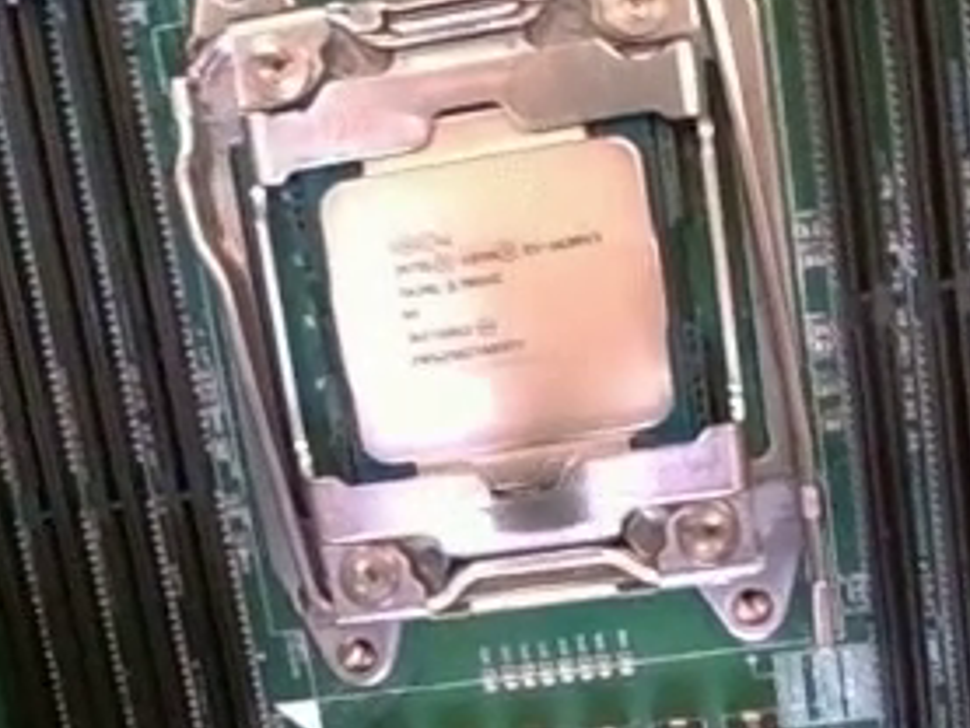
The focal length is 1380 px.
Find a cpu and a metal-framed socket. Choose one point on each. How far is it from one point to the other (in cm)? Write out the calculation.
Cpu: at (488, 302), depth ≈ 17.9 cm
Metal-framed socket: at (236, 351), depth ≈ 18.8 cm
Gap across the image ≈ 3.4 cm
Depth gap = 18.8 - 17.9 = 0.9 cm
Straight-line distance = √(gap across the image² + depth gap²) = √(3.4² + 0.9²) = 3.5 cm
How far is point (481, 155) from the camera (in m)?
0.176
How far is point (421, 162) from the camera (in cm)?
17.7
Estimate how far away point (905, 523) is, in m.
0.183
